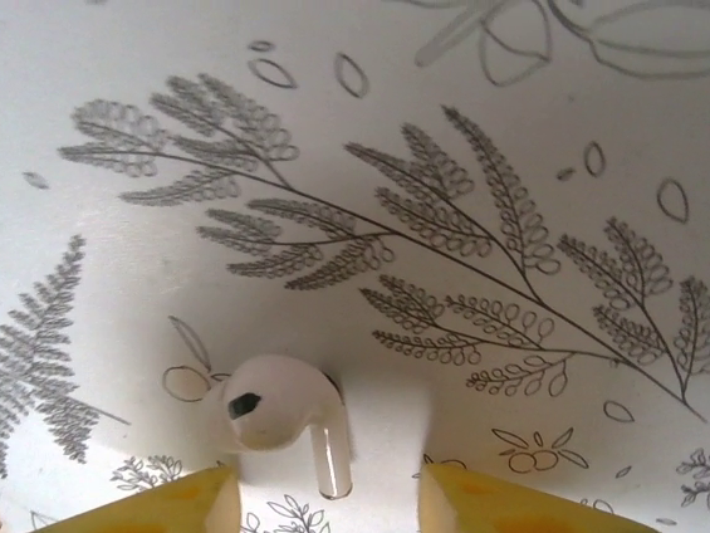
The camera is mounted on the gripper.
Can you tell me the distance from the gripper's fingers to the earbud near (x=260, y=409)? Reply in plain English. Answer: Right now, the earbud near (x=260, y=409) is 1.1 inches from the gripper tips.
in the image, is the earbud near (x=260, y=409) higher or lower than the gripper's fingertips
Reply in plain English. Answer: In the image, the earbud near (x=260, y=409) appears higher than the gripper's fingertips.
